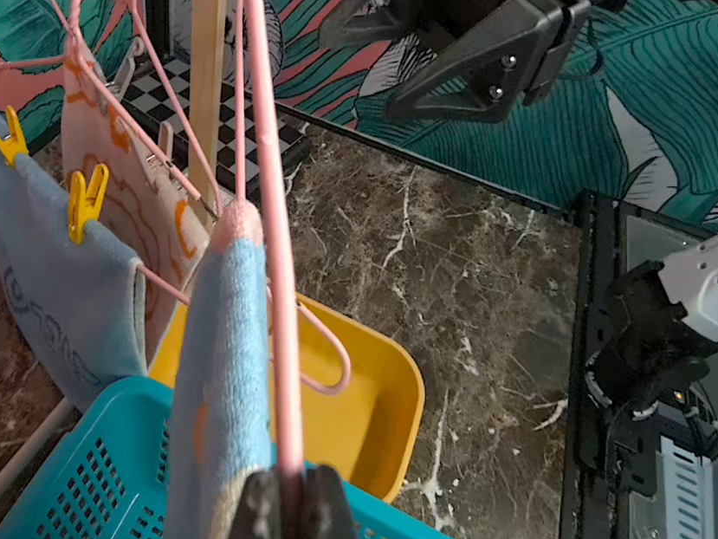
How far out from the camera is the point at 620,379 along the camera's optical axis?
25.47 inches

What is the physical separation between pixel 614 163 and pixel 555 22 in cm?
65.4

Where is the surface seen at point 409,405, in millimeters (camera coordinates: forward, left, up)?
(579, -41, -113)

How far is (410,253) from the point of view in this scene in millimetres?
767

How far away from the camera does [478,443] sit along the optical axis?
2.077 ft

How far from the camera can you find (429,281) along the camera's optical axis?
2.442ft

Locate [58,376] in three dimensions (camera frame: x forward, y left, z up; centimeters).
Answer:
(53.7, 28.5, -9.3)

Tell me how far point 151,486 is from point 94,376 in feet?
0.344

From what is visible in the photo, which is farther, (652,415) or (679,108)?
(679,108)

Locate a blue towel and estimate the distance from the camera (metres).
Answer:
(47,243), 0.422 metres

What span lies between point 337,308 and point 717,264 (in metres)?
0.361

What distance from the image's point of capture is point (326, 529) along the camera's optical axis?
8.4 centimetres

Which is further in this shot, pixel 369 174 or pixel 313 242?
pixel 369 174

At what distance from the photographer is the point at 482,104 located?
0.309 m

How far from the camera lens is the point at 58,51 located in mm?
747

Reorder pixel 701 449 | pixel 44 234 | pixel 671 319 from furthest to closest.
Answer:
1. pixel 701 449
2. pixel 671 319
3. pixel 44 234

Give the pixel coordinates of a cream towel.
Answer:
(117, 146)

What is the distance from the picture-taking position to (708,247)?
556mm

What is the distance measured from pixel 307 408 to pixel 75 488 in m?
0.233

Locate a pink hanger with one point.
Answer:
[275,236]
